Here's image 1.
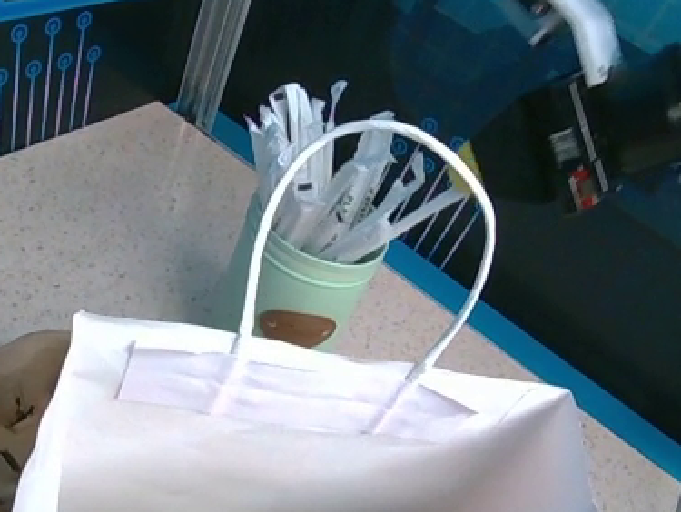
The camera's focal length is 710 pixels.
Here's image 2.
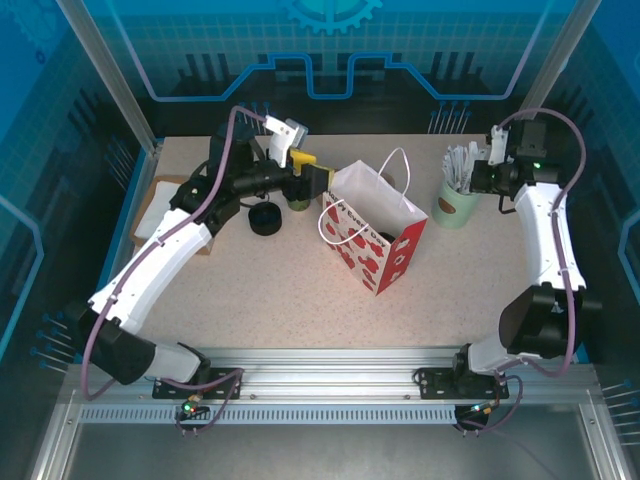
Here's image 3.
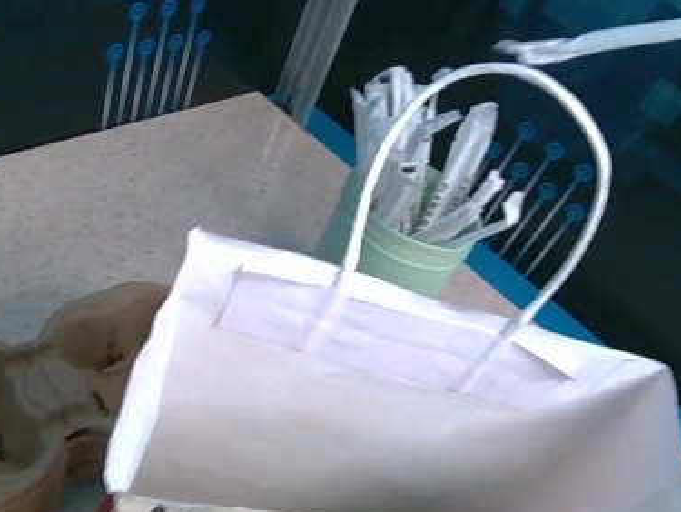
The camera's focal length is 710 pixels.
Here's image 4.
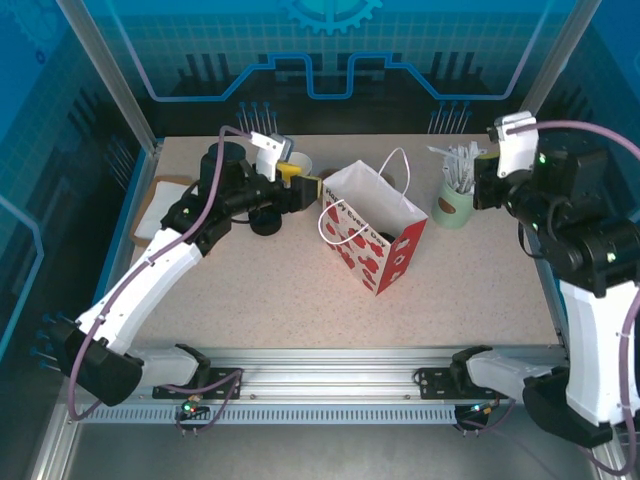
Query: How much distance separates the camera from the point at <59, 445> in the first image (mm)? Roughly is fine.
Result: 212 mm
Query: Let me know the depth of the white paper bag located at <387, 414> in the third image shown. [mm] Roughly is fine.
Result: 327 mm
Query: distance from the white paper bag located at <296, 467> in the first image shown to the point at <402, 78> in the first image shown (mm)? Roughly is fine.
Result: 522 mm
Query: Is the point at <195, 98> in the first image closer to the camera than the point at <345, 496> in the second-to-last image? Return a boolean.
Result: false
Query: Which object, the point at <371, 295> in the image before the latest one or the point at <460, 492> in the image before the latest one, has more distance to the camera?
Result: the point at <460, 492> in the image before the latest one
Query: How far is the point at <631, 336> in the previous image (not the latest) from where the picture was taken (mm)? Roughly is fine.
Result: 757 mm
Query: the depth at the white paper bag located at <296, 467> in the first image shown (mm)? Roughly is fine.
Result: 322 mm
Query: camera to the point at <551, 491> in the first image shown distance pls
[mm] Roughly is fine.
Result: 301 mm
